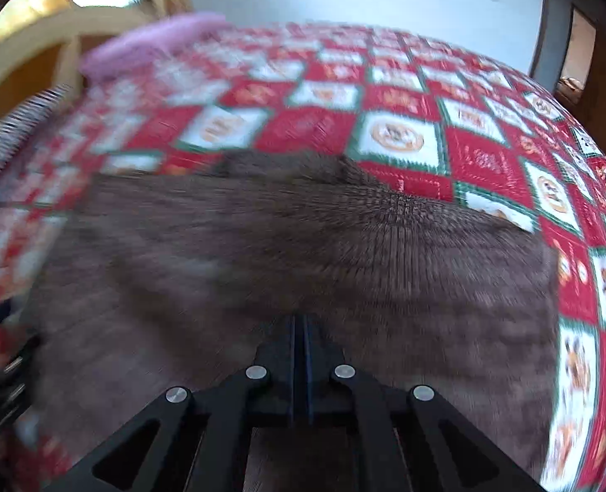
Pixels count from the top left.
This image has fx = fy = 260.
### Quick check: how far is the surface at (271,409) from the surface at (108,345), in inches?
5 inches.

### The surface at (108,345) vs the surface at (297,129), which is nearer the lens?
The surface at (108,345).

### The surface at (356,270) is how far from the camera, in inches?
5 inches.

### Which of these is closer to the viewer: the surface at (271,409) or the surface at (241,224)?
The surface at (271,409).

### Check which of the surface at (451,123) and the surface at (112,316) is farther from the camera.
The surface at (451,123).

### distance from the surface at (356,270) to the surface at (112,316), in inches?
6 inches.

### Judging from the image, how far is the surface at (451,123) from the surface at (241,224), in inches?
10 inches.

